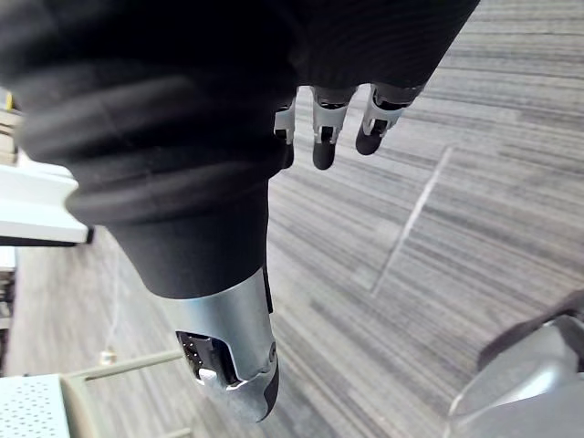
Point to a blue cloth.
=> not in the image
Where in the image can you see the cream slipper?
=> no cream slipper in view
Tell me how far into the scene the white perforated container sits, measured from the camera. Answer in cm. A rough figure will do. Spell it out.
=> forty-five centimetres
